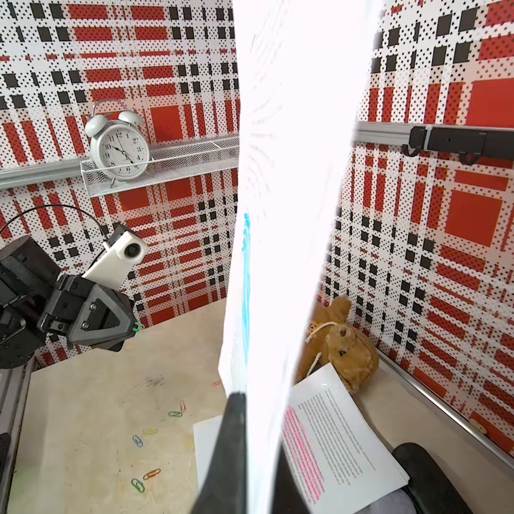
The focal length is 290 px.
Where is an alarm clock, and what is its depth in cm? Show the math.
Pixel: (120, 148)
Edges: (90, 144), (142, 134)
Span in pixels = sqrt((142 - 90)**2 + (144 - 134)**2) = 53 px
Actual span ~ 10.4 cm
Depth = focal length * actual span / span in pixels = 290 * 10.4 / 53 = 56.9 cm
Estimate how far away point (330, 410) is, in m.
0.542
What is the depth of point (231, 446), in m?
0.073
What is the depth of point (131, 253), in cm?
38.9
